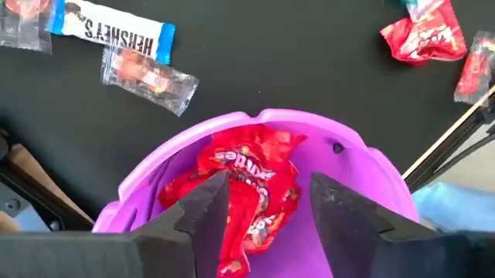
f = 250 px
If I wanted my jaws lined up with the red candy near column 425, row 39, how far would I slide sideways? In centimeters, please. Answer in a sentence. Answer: Compared with the fingertips, the red candy near column 425, row 39 sits off to the side by 16.3 centimeters to the right.
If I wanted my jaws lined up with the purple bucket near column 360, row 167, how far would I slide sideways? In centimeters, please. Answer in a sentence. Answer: Compared with the fingertips, the purple bucket near column 360, row 167 sits off to the side by 5.2 centimeters to the right.
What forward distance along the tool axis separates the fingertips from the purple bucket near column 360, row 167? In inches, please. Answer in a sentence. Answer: Looking down the gripper's axis, the fingertips are behind the purple bucket near column 360, row 167 by 1.2 inches.
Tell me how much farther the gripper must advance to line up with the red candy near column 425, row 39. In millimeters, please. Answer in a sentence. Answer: In the gripper's forward direction, the gap from the tips to the red candy near column 425, row 39 measures 168 millimeters.
